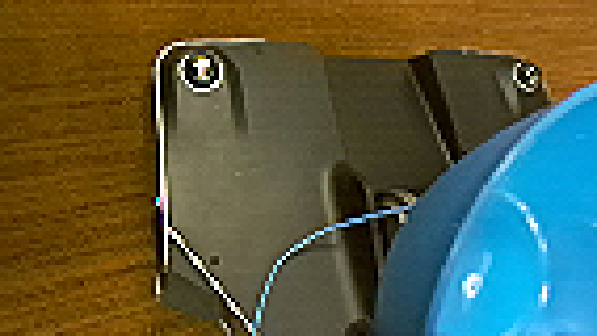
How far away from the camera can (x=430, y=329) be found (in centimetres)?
10.4

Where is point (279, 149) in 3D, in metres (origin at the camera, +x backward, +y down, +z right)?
(-0.470, -0.023, -0.023)

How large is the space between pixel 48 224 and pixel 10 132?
0.554ft

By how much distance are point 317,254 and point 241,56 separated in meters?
0.275

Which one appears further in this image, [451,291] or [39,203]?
[39,203]

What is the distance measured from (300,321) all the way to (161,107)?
0.292 metres

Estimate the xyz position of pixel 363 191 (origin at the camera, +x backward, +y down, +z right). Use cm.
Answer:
(-44.0, 2.7, 7.6)

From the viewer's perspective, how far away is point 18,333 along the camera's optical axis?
62.4 cm

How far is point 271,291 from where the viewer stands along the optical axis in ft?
1.327

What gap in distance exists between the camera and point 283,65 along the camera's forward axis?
52.1 centimetres

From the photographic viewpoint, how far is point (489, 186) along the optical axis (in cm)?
10.6

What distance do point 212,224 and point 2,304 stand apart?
1.584 ft

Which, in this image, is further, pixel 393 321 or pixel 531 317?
pixel 531 317

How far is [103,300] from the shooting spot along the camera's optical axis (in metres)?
0.664

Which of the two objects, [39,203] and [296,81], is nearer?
[296,81]

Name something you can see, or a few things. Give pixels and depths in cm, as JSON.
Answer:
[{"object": "blue bowl", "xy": [548, 228], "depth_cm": 16.8}]

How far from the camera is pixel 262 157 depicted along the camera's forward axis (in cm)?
46.0

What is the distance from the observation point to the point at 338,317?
410 millimetres
